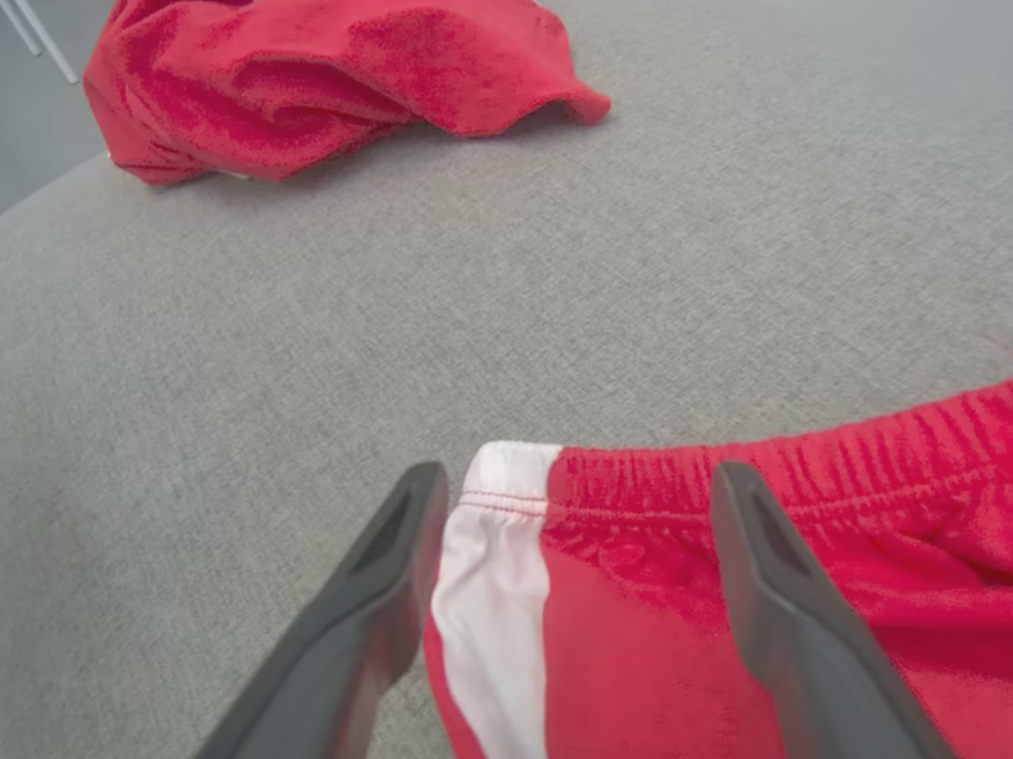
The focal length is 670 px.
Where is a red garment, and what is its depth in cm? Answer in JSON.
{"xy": [243, 84], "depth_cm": 23.8}
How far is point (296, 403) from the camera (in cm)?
20.9
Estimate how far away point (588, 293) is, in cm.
21.2
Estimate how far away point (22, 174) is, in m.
1.314
